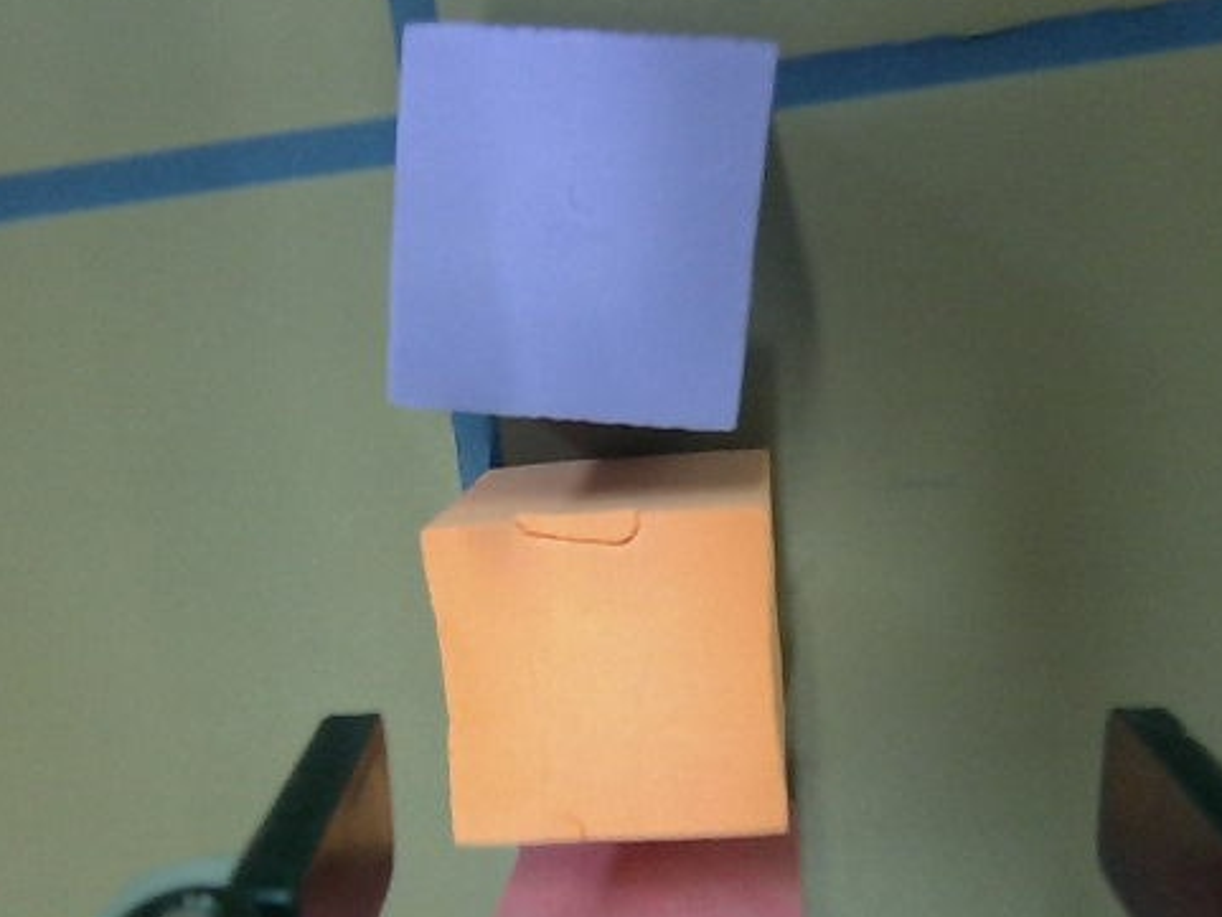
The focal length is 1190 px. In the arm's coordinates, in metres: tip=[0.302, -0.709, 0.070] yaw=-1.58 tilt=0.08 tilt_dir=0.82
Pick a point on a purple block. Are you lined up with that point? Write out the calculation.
Purple block: at (577, 168)
Spot straight below the gripper: (747, 648)
Offset right in the picture ≈ -0.025 m
Offset up in the picture ≈ 0.077 m
Picture right, in the arm's axes = (cos(yaw), sin(yaw)) = (cos(-1.58), sin(-1.58)) = (-0.009, -1.000)
Picture up, in the arm's axes = (-sin(yaw), cos(yaw)) = (1.000, -0.009)
Move = offset right × picture right + offset up × picture up = -0.025 × (-0.009, -1.000) + 0.077 × (1.000, -0.009) = (0.077, 0.024) m
Target = tip + move = (0.302, -0.709) + (0.077, 0.024) = (0.379, -0.685) m
Length of the move = √(0.077² + 0.024²) = 0.081 m
Lined up (within 0.02 m)? 0.081 ≥ 0.02, so no
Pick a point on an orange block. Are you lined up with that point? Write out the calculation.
Orange block: at (600, 590)
Spot straight below the gripper: (747, 648)
Offset right in the picture ≈ -0.024 m
Offset up in the picture ≈ 0.011 m
Picture right, in the arm's axes = (cos(yaw), sin(yaw)) = (cos(-1.58), sin(-1.58)) = (-0.009, -1.000)
Picture up, in the arm's axes = (-sin(yaw), cos(yaw)) = (1.000, -0.009)
Move = offset right × picture right + offset up × picture up = -0.024 × (-0.009, -1.000) + 0.011 × (1.000, -0.009) = (0.011, 0.024) m
Target = tip + move = (0.302, -0.709) + (0.011, 0.024) = (0.313, -0.685) m
Length of the move = √(0.011² + 0.024²) = 0.026 m
Lined up (within 0.02 m)? 0.026 ≥ 0.02, so no
